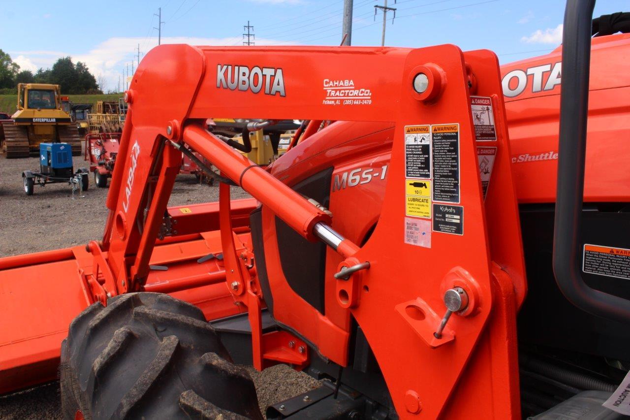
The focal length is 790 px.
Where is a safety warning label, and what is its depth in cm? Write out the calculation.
Location: (446, 163)
Endpoints: (445, 124), (446, 202)
Size in the image = sqrt((446 - 445)^2 + (202 - 124)^2) = 78 px
Actual size: about 18.2 cm
Depth = focal length * actual size / size in the image = 790 * 18.2 / 78 = 184.3 cm
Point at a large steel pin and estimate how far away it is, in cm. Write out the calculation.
Location: (452, 306)
Endpoints: (436, 337), (461, 288)
Size in the image = sqrt((461 - 436)^2 + (337 - 288)^2) = 55 px
Actual size: about 12.7 cm
Depth = focal length * actual size / size in the image = 790 * 12.7 / 55 = 182.4 cm
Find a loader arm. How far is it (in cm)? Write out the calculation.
Location: (394, 246)
Endpoints: (133, 82), (514, 312)
Size in the image = sqrt((514 - 133)^2 + (312 - 82)^2) = 445 px
Actual size: about 116.4 cm
Depth = focal length * actual size / size in the image = 790 * 116.4 / 445 = 206.6 cm
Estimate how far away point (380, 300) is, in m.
2.03
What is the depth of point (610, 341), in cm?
192.7
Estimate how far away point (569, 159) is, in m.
1.58
